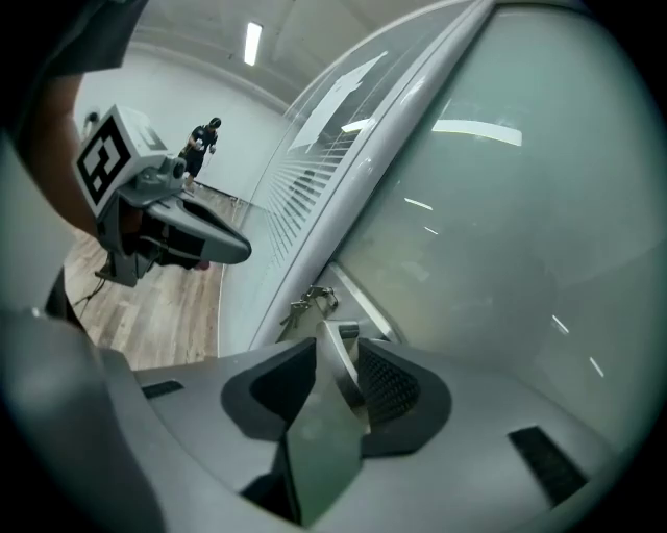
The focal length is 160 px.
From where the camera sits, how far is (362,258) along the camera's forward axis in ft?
0.759

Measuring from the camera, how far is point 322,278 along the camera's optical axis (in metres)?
0.271

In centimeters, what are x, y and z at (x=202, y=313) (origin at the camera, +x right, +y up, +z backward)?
(-105.2, -40.3, -101.1)

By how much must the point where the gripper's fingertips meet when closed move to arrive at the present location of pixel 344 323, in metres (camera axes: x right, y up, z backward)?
(0.019, -0.016, -0.069)

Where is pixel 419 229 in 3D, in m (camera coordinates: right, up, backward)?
(0.104, 0.042, -0.177)

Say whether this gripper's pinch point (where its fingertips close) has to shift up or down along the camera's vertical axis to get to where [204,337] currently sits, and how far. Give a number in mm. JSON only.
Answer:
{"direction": "down", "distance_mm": 482}

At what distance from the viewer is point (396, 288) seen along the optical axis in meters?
0.183

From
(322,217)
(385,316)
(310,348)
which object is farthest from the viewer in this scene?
(322,217)

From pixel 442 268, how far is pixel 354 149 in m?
0.226

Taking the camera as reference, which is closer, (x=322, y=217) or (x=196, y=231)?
(x=196, y=231)

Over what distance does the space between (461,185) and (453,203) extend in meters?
0.025

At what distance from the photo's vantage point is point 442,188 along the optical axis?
16.1 centimetres

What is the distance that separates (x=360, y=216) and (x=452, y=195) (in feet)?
0.460

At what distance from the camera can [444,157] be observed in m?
0.162

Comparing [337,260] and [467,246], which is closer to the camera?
[467,246]

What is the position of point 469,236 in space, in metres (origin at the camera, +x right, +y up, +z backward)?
(0.141, 0.028, -0.133)

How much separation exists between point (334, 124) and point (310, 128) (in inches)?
8.62

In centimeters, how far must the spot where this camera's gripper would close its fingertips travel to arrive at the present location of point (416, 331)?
11.0

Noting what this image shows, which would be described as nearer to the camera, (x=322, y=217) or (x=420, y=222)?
(x=420, y=222)

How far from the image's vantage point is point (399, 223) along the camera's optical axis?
0.651 feet

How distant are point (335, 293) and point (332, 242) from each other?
3.26 inches

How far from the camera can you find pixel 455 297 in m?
0.133

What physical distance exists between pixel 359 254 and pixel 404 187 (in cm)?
11.9

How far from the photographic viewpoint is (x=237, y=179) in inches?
133.14

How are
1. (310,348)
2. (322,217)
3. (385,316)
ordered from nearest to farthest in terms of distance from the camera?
(310,348)
(385,316)
(322,217)

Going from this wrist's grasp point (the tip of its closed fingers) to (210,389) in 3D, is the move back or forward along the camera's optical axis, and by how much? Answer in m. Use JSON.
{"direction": "back", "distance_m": 0.066}

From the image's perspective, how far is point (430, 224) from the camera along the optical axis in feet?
0.548
